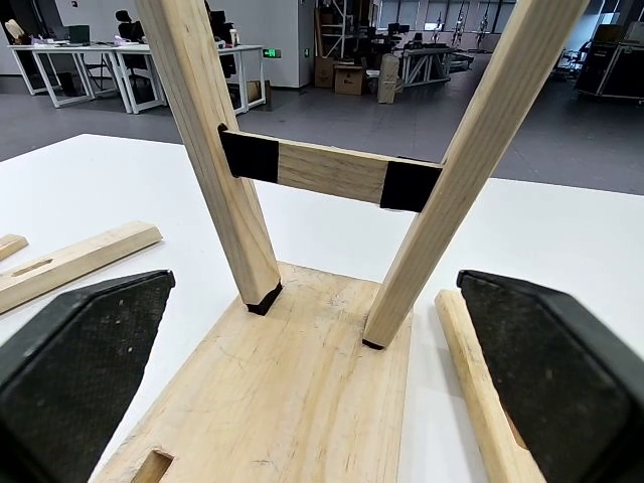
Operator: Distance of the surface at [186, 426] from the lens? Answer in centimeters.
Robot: That's 16.2 centimeters.
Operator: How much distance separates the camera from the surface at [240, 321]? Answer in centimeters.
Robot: 22.0 centimeters or so.
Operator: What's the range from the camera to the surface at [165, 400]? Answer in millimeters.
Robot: Close to 172 millimeters.
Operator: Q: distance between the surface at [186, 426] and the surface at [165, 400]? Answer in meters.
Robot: ~0.021 meters
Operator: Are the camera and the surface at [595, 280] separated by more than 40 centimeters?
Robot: no
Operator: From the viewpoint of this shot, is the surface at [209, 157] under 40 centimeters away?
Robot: yes
